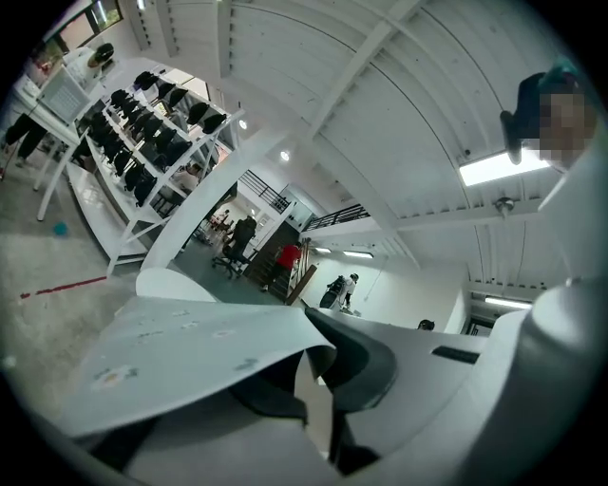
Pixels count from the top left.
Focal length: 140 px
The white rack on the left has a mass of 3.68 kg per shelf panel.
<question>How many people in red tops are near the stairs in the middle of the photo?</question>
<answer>There is one person in a red top near the stairs.</answer>
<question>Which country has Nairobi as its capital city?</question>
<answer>Nairobi is the capital city of Kenya.</answer>
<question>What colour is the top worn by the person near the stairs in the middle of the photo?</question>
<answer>The person near the stairs is wearing a red top.</answer>
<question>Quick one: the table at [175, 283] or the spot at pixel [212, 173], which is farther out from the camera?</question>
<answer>spot at pixel [212, 173]</answer>
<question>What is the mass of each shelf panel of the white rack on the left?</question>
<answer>Each shelf panel of the white rack has a mass of 3.68 kg.</answer>
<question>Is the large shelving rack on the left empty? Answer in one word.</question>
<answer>No</answer>
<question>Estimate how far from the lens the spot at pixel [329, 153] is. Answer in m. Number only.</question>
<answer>1.88</answer>
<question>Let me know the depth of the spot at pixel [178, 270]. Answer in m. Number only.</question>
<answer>1.39</answer>
